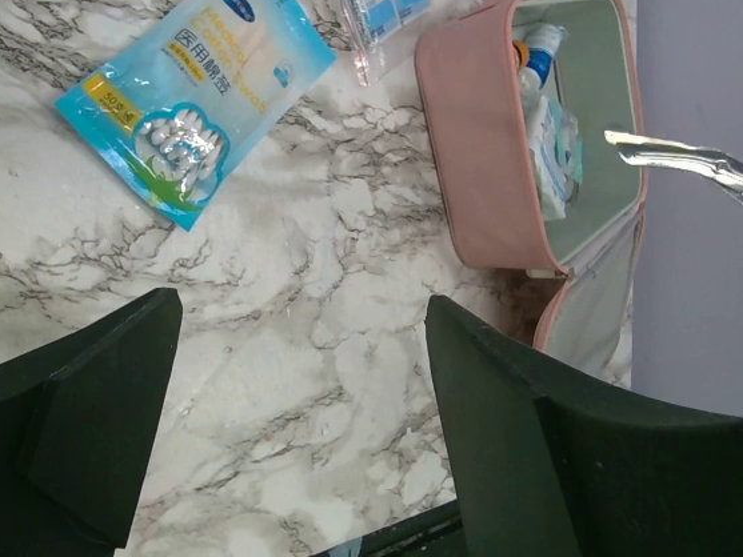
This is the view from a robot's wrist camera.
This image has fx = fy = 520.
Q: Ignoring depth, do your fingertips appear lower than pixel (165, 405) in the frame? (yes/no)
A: No
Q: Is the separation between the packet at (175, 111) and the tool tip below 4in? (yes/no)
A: No
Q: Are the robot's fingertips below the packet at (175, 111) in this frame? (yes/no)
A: Yes
